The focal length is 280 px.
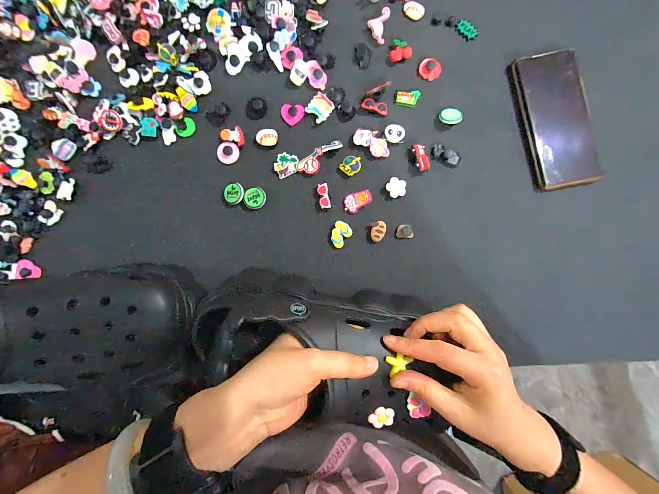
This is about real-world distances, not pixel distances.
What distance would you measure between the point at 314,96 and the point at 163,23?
0.213m

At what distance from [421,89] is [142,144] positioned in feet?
1.149

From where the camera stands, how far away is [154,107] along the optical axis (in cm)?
34.1

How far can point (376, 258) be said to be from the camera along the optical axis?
1.075 ft

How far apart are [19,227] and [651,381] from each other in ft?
6.037

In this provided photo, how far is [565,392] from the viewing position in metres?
1.049

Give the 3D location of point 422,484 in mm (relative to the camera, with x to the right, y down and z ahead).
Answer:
(70, 179, 209)

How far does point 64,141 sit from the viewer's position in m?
0.340

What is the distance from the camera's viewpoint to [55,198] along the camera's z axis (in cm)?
33.8

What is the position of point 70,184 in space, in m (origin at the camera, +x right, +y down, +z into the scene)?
(-0.315, -0.077, 0.337)

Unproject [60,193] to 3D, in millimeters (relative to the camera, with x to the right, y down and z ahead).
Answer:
(-326, -65, 335)

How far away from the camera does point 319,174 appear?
334mm

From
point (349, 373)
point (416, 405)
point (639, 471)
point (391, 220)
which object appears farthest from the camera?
point (639, 471)

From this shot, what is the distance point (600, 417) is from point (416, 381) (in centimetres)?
138.3

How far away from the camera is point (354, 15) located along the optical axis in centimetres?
34.5

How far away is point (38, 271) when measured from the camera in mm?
337

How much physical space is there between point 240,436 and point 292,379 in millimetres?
53

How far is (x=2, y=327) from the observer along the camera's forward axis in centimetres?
23.4

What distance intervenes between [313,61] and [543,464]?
0.466 m

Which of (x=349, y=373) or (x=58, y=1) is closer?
(x=349, y=373)

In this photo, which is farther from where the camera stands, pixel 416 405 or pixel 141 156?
pixel 141 156

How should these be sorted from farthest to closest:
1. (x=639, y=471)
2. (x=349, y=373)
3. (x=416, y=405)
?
1. (x=639, y=471)
2. (x=416, y=405)
3. (x=349, y=373)
